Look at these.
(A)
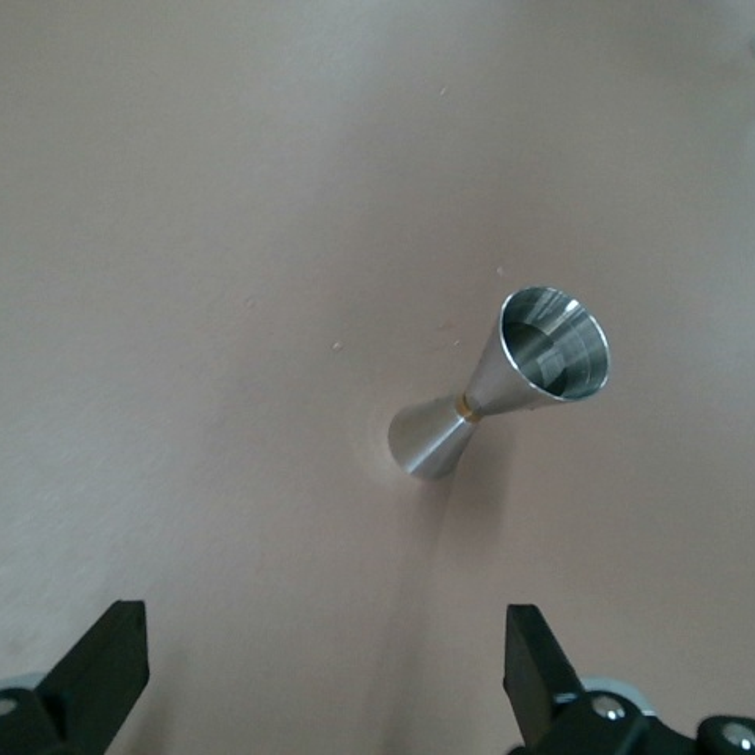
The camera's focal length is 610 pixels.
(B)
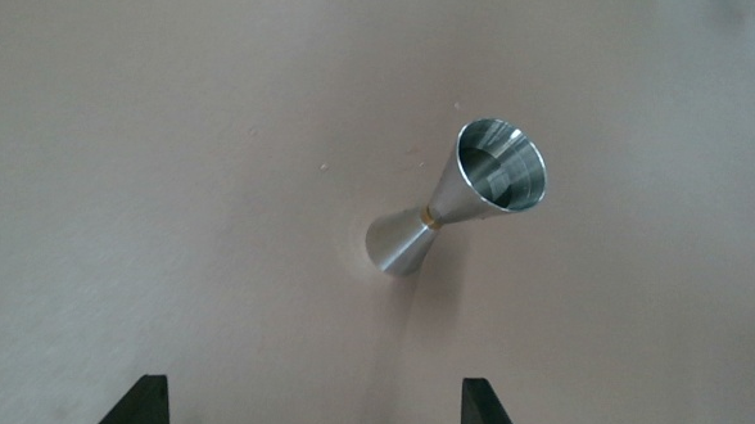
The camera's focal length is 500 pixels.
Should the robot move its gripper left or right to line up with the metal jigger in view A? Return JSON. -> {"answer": "right"}
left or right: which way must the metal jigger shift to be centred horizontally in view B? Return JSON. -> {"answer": "left"}
